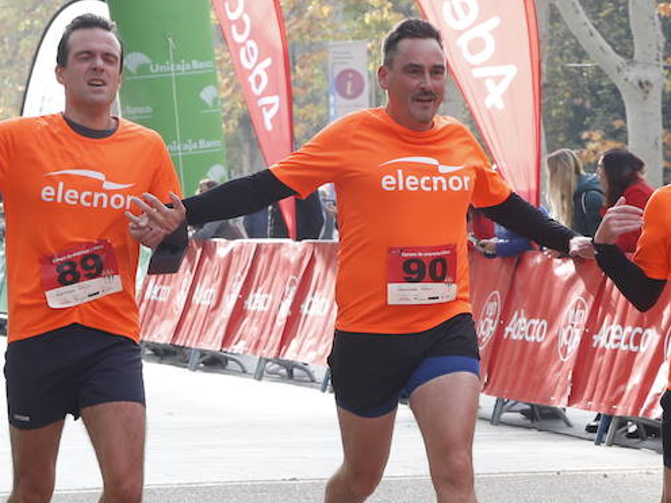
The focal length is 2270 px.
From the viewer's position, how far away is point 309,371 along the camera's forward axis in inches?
800

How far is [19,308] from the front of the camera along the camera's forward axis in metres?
6.80

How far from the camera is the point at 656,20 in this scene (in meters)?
32.0

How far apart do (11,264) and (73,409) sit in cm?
47

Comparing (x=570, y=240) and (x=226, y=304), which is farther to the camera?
(x=226, y=304)

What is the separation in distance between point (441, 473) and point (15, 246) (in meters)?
1.44

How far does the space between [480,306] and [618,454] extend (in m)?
2.91

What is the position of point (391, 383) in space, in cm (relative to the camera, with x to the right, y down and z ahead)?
(17, 40, 686)

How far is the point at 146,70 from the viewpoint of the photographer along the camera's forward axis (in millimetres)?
24825

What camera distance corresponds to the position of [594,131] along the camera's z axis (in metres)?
49.6

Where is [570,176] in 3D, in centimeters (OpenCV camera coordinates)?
(155, -50, 1493)

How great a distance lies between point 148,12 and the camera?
24498 millimetres

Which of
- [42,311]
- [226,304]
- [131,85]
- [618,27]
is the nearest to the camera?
[42,311]

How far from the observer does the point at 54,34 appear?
80.0 feet

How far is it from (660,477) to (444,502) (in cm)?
614

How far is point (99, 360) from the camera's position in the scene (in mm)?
6766

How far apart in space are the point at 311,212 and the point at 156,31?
4.68 meters

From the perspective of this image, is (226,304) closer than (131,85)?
Yes

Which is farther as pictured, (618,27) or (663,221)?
(618,27)

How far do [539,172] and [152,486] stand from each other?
19.3 ft

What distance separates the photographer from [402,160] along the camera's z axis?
686 centimetres

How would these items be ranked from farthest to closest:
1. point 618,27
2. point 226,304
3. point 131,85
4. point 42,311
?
point 618,27, point 131,85, point 226,304, point 42,311

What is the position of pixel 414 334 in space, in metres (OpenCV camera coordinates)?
(0.24, 0.25, 6.85)
